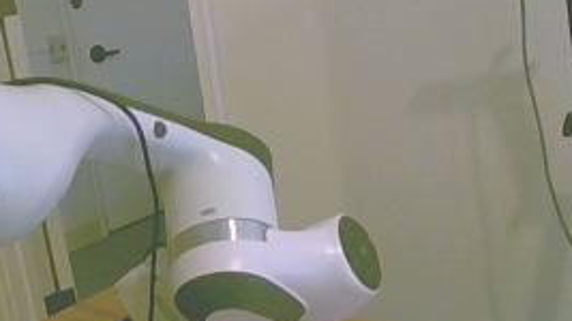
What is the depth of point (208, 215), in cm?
67.6
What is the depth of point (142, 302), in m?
0.822
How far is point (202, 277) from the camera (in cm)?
65.0
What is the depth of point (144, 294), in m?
0.817
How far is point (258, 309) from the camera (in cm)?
65.9
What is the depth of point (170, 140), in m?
0.678
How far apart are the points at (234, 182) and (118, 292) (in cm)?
21.0
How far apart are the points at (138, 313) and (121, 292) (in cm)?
2.7
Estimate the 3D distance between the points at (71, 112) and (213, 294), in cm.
17.8
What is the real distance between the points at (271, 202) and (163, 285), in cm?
15.7
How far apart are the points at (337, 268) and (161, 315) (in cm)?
21.6
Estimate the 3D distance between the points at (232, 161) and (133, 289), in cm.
19.4
